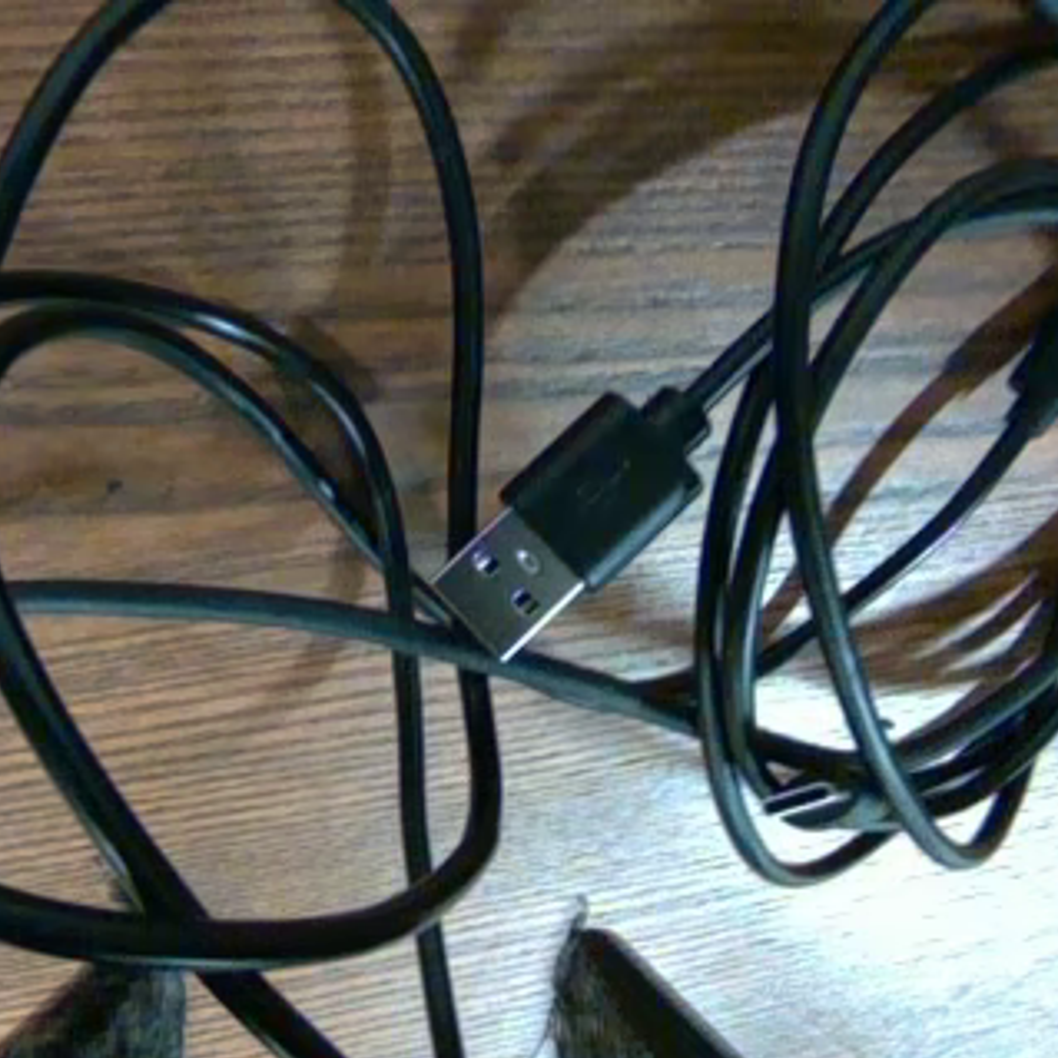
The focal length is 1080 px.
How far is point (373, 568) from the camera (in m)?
0.144
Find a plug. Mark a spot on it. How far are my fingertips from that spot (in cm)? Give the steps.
Where the fingertips would meet: at (382, 980), depth ≈ 9.5 cm
Plug: at (608, 482), depth ≈ 11.8 cm
Ahead = object depth - fingertip depth = 11.8 - 9.5 = 2.3 cm
Right of the fingertips ≈ 2.5 cm
Down from the fingertips ≈ -4.6 cm
Straight-line distance = √(ahead² + right² + down²) = √(2.3² + 2.5² + (-4.6)²) = 5.7 cm
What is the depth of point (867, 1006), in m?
0.202
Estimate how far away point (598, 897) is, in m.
0.176
